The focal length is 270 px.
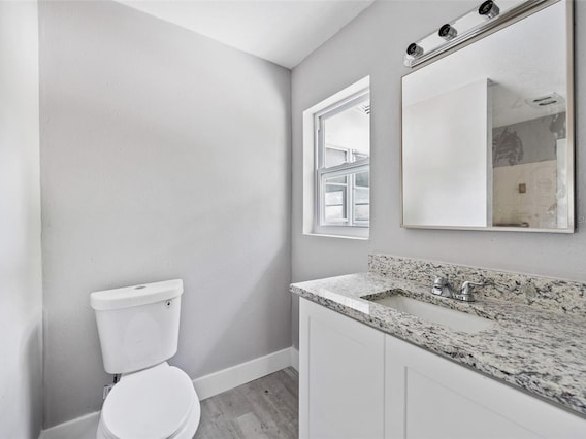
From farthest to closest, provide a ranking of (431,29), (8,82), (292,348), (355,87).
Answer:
(292,348) > (355,87) > (431,29) > (8,82)

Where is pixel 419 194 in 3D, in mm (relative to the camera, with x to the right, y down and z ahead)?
(596, -120, 1299)

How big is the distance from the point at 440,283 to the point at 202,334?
1.44 metres

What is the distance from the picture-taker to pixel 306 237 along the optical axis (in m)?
2.03

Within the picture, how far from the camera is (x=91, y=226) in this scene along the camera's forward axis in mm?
1397

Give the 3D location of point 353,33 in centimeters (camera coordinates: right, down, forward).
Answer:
(36, -112, 164)

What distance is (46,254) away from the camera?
1287mm

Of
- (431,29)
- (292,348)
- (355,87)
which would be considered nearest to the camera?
(431,29)

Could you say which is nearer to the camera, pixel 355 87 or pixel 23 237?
pixel 23 237

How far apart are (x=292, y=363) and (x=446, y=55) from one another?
2.18 metres

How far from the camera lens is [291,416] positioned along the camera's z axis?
1600 mm

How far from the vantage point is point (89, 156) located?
1394 millimetres

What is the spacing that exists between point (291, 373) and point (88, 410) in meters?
1.26

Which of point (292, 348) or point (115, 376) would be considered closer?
point (115, 376)

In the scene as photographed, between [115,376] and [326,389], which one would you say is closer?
[326,389]

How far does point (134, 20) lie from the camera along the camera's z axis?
59.8 inches

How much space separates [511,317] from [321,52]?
1853 millimetres

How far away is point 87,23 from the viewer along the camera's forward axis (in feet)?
4.56

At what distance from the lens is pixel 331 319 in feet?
3.37

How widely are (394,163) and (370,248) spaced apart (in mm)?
483

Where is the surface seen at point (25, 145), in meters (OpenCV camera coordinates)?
(-1.13, -0.31, 1.10)

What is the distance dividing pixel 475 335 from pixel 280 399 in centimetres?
145

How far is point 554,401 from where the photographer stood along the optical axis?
523mm
